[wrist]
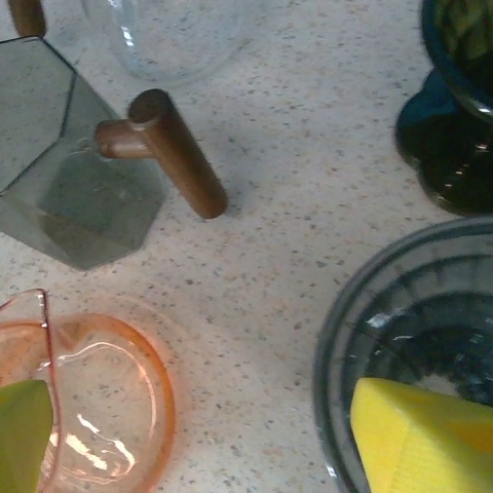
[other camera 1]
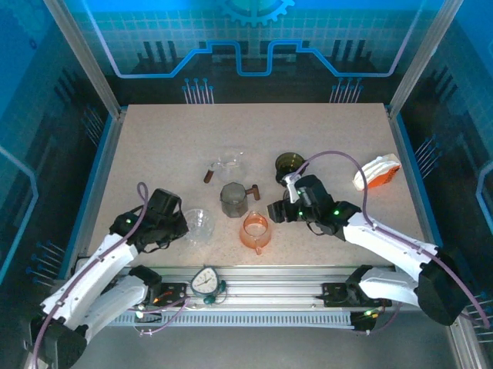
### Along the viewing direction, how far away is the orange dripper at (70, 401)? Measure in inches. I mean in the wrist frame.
8.8 inches

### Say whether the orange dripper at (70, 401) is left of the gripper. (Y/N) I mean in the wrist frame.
Y

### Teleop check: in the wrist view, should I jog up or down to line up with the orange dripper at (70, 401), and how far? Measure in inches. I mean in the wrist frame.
4.0 inches down

